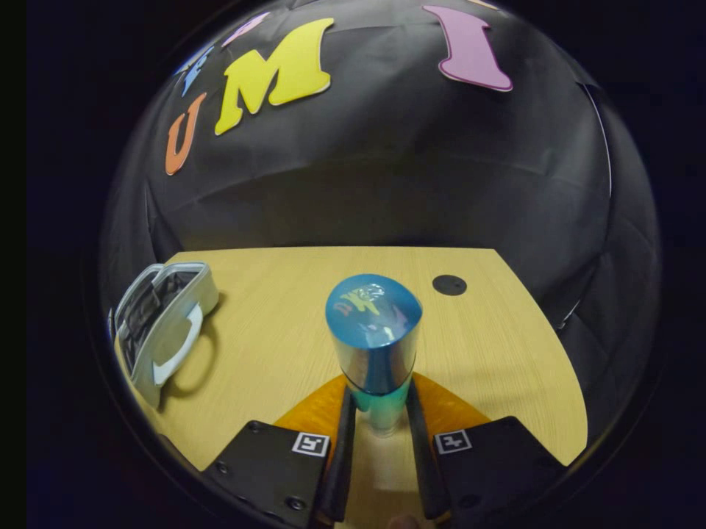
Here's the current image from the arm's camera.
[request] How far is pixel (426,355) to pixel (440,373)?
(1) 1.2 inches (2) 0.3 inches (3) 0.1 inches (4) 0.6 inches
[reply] 1
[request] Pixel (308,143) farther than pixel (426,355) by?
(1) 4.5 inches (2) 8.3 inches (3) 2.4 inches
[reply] 2
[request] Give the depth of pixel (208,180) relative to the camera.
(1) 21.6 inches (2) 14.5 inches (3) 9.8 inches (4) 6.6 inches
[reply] 1
